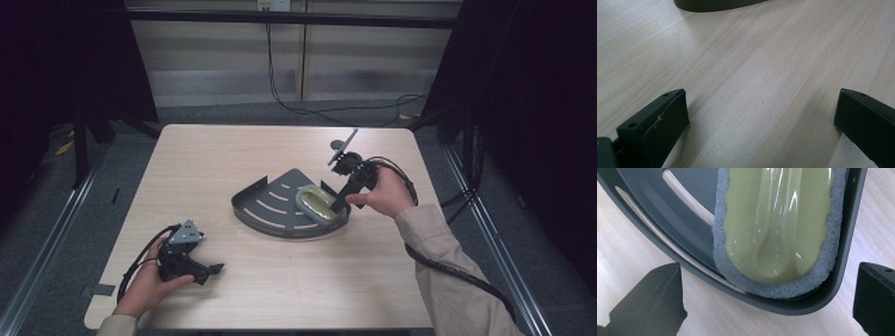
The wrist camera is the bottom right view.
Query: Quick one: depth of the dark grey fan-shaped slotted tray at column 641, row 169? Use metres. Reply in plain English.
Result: From the viewpoint of this photo, the dark grey fan-shaped slotted tray at column 641, row 169 is 0.197 metres away.
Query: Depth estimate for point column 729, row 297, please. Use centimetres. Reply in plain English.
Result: In this image, the depth of point column 729, row 297 is roughly 19.2 centimetres.
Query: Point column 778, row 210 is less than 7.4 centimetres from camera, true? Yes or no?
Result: no
